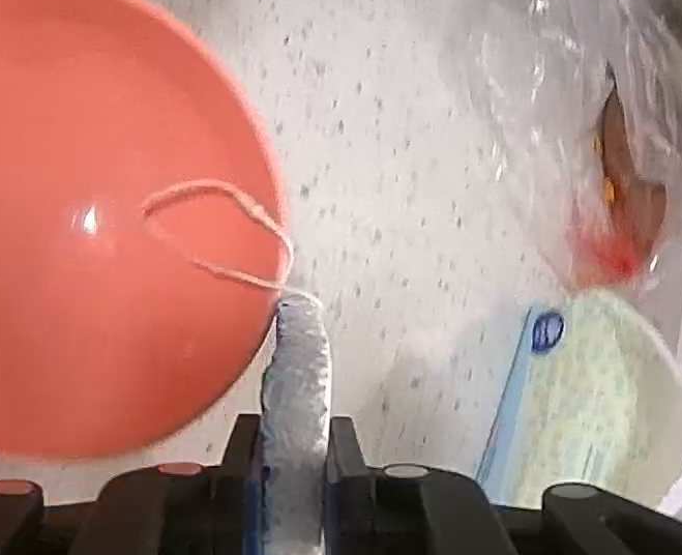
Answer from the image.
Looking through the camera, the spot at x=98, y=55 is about 21.7 cm away.
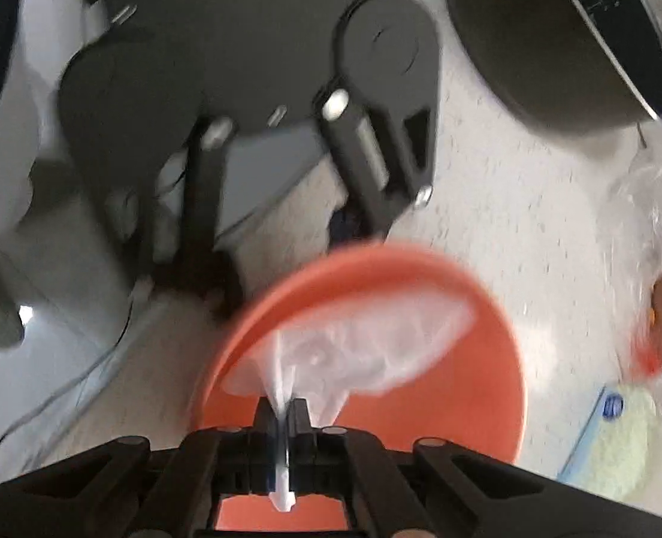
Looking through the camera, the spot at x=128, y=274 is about 14.4 cm away.
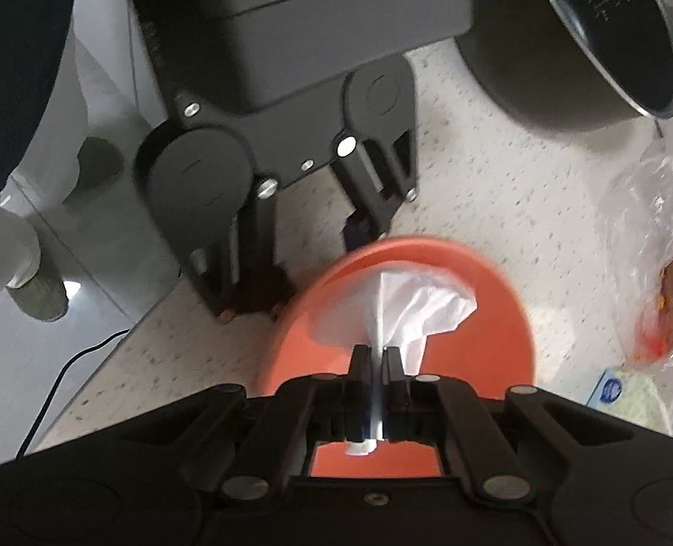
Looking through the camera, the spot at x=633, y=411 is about 30.6 cm away.
